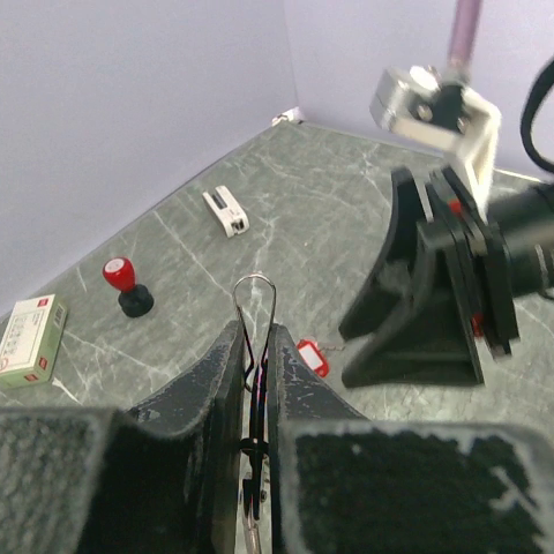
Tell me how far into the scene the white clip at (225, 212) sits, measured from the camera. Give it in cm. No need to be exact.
65 centimetres.
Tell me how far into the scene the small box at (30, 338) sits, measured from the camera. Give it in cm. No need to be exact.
53 centimetres.
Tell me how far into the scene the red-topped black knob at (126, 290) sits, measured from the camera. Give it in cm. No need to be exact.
55 centimetres.
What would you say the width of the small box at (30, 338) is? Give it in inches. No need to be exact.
3 inches.
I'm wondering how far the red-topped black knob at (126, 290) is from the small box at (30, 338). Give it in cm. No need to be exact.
12 centimetres.
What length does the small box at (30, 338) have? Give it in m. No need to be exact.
0.12 metres.
